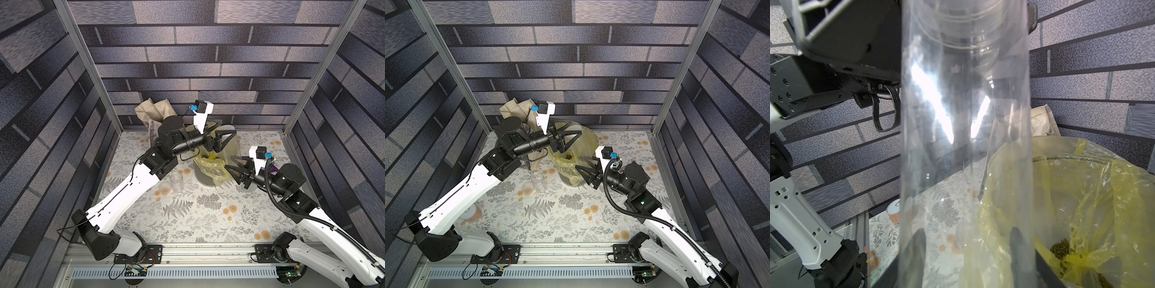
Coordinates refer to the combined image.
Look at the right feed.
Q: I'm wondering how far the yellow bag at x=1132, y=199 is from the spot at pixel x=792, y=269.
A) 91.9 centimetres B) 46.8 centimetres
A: A)
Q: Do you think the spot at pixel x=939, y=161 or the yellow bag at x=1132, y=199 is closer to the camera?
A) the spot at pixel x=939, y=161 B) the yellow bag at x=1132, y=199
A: A)
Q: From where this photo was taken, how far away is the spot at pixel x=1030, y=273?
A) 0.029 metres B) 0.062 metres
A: B)
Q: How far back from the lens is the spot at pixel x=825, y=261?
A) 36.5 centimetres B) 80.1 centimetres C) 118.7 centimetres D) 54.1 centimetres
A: A)
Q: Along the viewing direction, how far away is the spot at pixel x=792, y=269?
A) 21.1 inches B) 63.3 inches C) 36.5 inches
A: A)
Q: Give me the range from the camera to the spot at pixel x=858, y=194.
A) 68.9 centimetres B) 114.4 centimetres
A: A)
